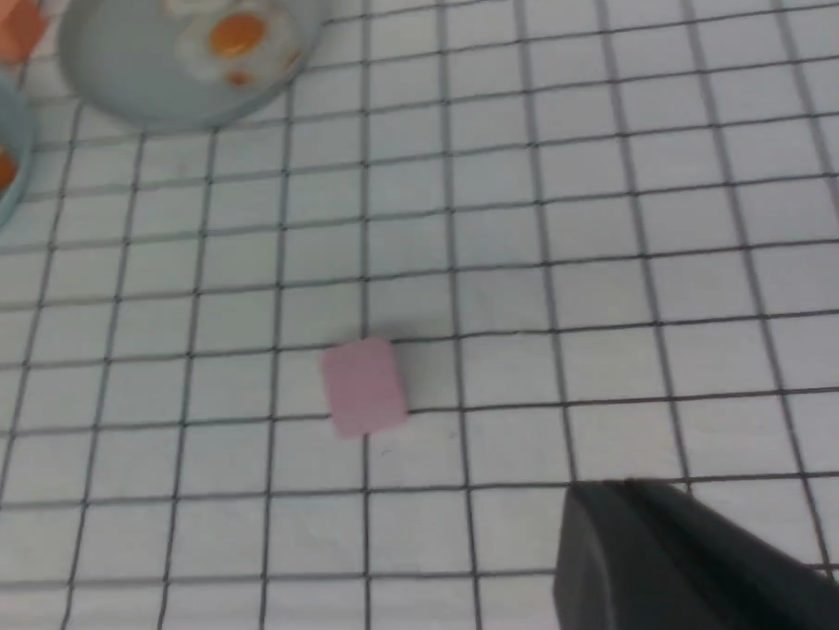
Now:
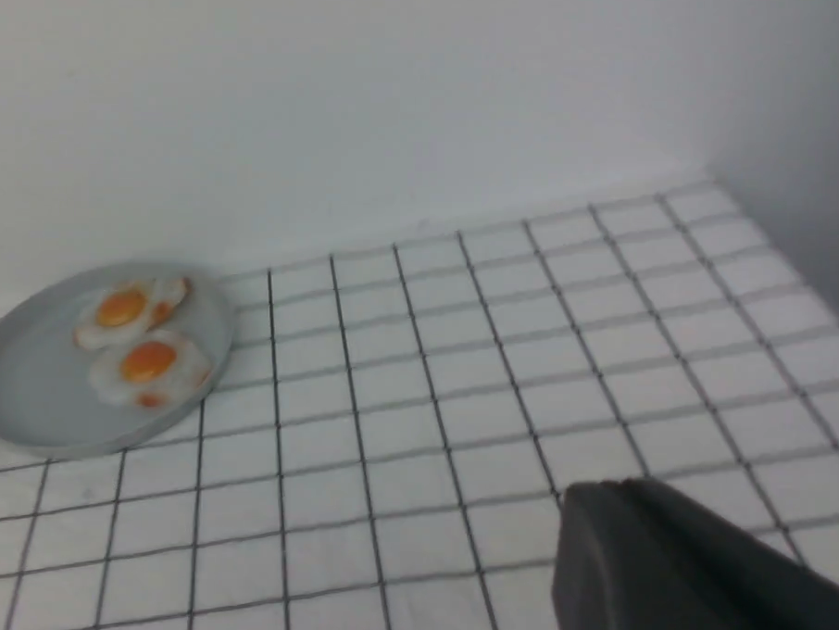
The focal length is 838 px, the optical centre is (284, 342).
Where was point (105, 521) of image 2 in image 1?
[199, 198]
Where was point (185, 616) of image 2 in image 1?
[274, 289]
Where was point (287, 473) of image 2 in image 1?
[371, 163]
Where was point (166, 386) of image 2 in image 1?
[255, 64]
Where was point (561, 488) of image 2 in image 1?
[641, 194]
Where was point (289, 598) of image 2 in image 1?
[367, 279]
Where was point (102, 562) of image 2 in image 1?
[198, 238]
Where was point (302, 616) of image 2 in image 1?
[379, 298]
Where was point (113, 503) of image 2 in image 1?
[206, 181]
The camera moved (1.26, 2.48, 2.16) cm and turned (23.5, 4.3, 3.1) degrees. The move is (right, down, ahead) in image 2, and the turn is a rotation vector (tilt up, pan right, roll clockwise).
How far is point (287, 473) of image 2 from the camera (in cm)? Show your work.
Match in image 1: (371, 163)
Lens distortion: small
Corrected for the turn = (371, 163) rotated by (-23.5, -4.3, -3.1) degrees = (306, 509)
Disparity in y = 509 - 473 = 36 px
Pixels from centre = 509 - 342 = 167 px
Depth = (focal length * move down - pixels from centre * move ahead) / disparity = (838 * 2.48 - 167 * 2.16) / 36 = (2078.24 - 360.72) / 36 = 1717.52 / 36 = 47.7 cm
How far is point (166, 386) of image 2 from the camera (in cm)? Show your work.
Match in image 1: (255, 64)
Lens distortion: small
Corrected for the turn = (255, 64) rotated by (-23.5, -4.3, -3.1) degrees = (189, 421)
Disparity in y = 421 - 386 = 35 px
Pixels from centre = 421 - 342 = 79 px
Depth = (focal length * move down - pixels from centre * move ahead) / disparity = (838 * 2.48 - 79 * 2.16) / 35 = (2078.24 - 170.64) / 35 = 1907.6 / 35 = 54.5 cm
